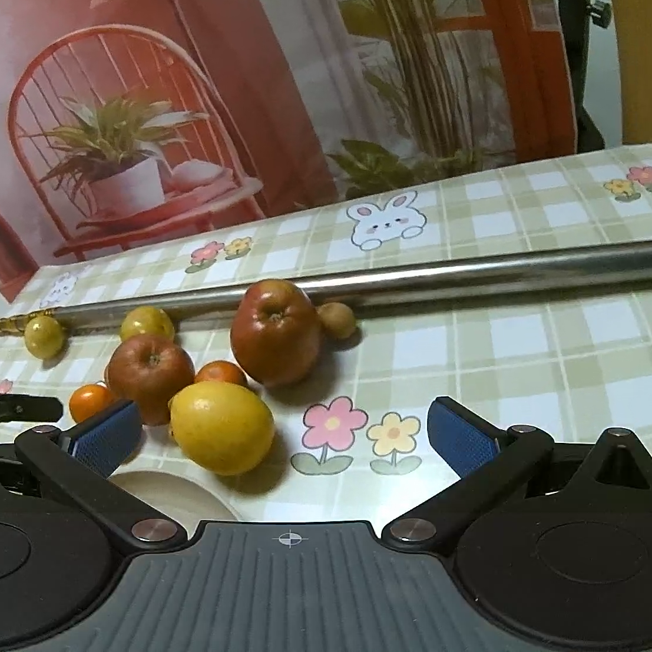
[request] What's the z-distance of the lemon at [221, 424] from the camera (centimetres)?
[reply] Approximately 24.6 centimeters.
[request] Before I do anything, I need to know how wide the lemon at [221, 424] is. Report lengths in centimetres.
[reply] 6.3 centimeters, roughly.
